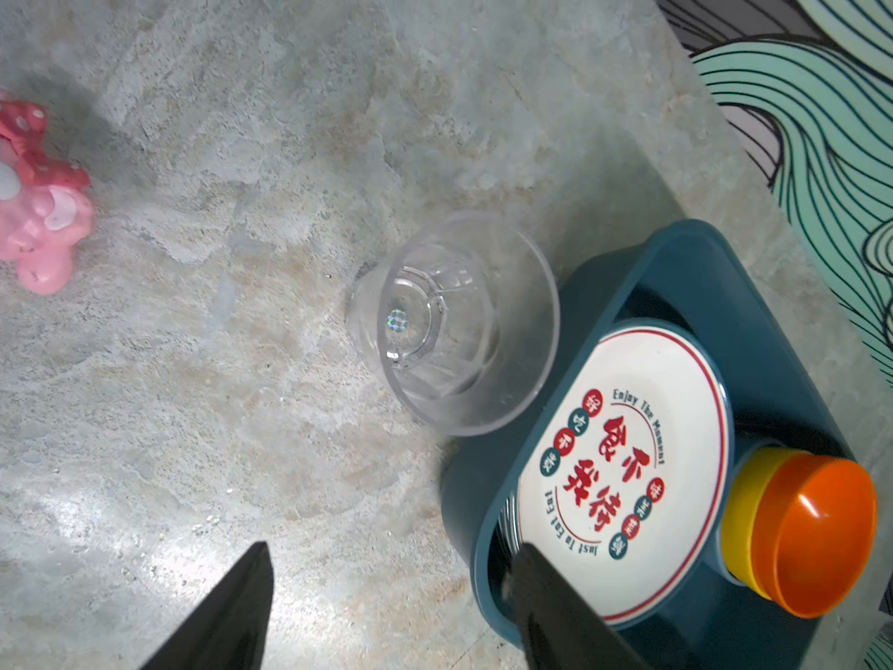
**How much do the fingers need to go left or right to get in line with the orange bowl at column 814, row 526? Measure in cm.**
34.1 to the right

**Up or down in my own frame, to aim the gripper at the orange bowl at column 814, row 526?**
down

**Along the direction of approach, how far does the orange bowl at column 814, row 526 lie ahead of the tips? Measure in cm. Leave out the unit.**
14.2

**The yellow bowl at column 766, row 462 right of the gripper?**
Yes

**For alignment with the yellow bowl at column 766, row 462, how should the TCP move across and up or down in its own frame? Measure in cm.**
28.7 to the right, 11.4 down

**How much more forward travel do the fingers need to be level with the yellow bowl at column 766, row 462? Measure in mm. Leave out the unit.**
153

